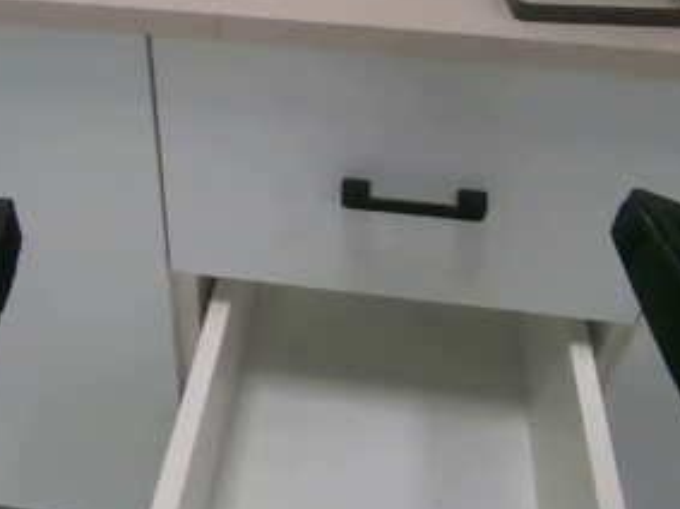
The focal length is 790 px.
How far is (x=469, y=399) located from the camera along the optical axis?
0.794 metres

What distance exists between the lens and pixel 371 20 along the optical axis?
489 millimetres

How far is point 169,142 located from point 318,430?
1.078 feet

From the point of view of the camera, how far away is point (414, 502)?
70.5 cm

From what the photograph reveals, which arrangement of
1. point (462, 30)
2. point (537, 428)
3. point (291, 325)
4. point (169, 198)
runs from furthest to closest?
point (291, 325)
point (537, 428)
point (169, 198)
point (462, 30)

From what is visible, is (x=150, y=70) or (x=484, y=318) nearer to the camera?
(x=150, y=70)

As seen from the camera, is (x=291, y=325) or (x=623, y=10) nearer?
(x=623, y=10)

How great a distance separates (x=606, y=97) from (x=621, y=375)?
26.6cm

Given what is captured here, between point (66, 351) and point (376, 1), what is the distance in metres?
0.429

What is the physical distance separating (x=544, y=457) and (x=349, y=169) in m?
0.332

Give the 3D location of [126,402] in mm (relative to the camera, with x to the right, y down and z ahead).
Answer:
(-211, 146, 753)

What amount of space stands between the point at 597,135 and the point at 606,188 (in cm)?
4.4

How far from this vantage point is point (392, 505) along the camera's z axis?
70.1 cm

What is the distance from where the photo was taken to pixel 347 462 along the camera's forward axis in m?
0.729

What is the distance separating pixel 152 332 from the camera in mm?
689

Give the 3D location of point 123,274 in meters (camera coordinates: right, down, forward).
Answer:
(-0.183, 0.018, 0.648)

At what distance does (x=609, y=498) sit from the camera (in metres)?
0.578

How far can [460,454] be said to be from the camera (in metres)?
0.746

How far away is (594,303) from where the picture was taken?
2.084 feet

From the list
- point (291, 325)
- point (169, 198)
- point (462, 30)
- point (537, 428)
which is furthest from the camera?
point (291, 325)

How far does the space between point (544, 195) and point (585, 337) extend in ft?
0.552

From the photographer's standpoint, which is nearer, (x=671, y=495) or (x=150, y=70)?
(x=150, y=70)

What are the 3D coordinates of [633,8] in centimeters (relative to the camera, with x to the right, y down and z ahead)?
(17.6, -14.9, 50.0)
